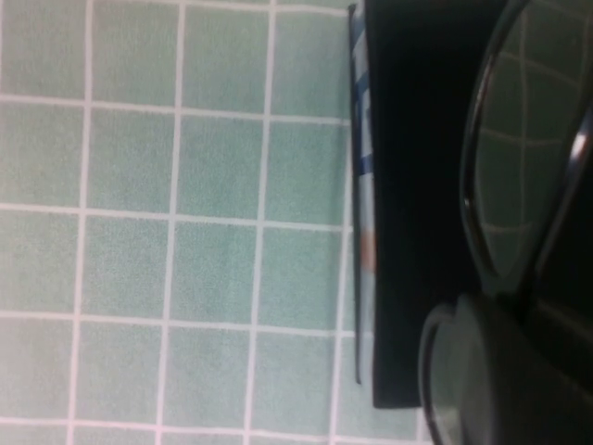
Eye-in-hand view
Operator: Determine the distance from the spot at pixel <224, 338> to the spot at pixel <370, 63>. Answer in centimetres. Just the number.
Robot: 13.3
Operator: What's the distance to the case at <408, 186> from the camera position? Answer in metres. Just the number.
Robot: 0.221
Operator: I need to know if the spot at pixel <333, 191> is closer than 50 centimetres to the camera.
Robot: Yep.
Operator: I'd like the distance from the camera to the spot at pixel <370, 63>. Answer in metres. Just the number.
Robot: 0.222
